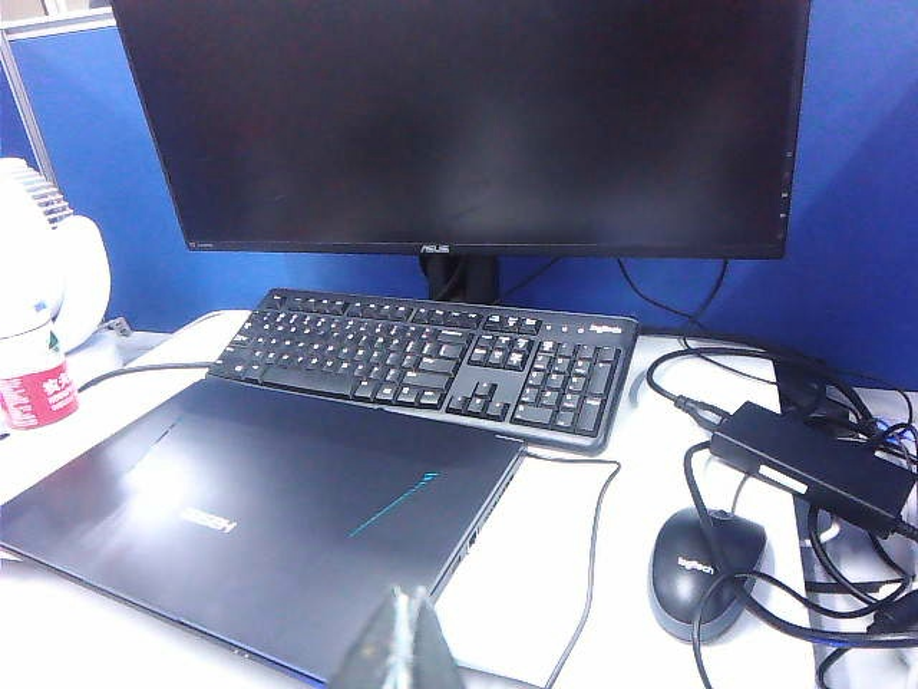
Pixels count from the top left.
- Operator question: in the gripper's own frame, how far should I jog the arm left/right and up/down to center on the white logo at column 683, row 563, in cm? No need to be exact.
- right by 13 cm, then down by 23 cm
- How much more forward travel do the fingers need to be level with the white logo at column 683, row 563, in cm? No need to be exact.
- 20 cm
